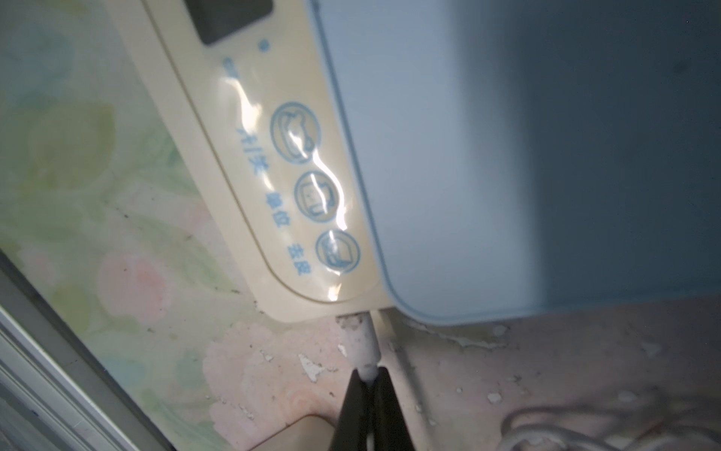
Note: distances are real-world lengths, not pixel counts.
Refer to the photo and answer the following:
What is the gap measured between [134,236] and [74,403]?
5.65 inches

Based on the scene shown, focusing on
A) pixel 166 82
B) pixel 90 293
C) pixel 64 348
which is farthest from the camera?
pixel 64 348

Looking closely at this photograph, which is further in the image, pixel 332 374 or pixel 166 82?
pixel 332 374

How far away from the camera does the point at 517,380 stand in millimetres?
103

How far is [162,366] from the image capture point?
0.132m

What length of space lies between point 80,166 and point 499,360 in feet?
0.567

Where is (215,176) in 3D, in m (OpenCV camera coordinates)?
(-0.042, -0.015, 0.072)

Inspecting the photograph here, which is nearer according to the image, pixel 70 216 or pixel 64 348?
pixel 70 216

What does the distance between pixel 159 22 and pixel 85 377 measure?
0.196 metres

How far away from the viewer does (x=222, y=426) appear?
145 mm

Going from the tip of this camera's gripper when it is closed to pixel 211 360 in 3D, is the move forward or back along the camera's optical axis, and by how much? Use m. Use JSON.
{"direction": "forward", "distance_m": 0.030}

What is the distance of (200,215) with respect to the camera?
0.094 metres

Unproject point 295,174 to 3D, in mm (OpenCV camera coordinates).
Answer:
(-17, -14, 64)

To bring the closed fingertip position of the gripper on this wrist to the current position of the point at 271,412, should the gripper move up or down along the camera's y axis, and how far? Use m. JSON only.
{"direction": "down", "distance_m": 0.037}

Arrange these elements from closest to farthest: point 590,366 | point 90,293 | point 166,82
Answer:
1. point 166,82
2. point 590,366
3. point 90,293

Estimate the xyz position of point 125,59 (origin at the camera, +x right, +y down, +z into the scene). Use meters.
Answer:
(-0.072, -0.049, 0.077)

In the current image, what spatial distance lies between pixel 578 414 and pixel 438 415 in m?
0.057

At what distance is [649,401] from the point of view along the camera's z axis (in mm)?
98

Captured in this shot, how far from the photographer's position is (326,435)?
0.123 m

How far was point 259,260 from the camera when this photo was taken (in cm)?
8.0

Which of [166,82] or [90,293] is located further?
[90,293]

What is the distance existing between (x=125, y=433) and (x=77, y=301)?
103mm

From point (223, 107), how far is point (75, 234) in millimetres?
101

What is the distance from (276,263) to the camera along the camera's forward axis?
7.9cm

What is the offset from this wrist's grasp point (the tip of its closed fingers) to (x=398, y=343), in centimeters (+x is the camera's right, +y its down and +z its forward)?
(1.4, -0.9, 0.9)

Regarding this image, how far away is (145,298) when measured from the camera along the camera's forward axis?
0.115 metres

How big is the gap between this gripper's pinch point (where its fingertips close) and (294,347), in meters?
0.037
